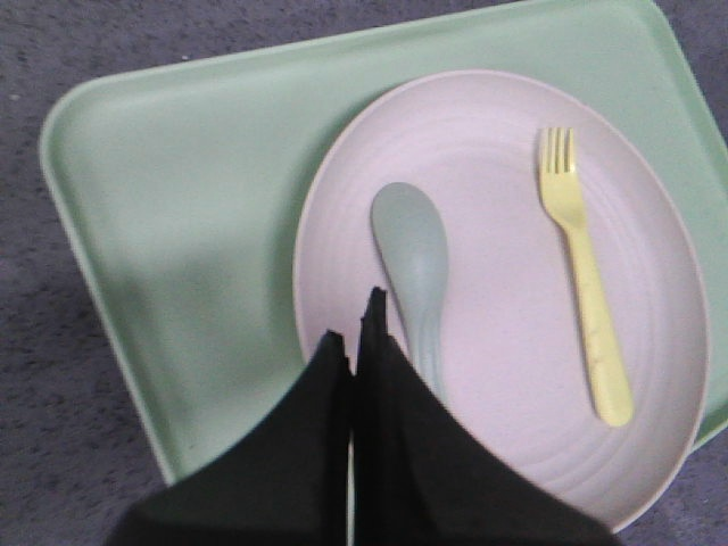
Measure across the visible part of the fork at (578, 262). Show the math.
True size ≈ 16.3 cm
Endpoints: (549, 128), (614, 425)
Size in the image = √((614 - 549)² + (425 - 128)²) = 304 px
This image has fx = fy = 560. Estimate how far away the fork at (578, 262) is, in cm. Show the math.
Depth = focal length · true size / size in the image = 560 · 16.3 / 304 = 30.0 cm
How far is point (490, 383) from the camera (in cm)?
27.5
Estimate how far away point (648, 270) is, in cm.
32.3
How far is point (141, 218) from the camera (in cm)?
23.2
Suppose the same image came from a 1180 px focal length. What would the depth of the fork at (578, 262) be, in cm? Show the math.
Depth = focal length · true size / size in the image = 1180 · 16.3 / 304 = 63.3 cm
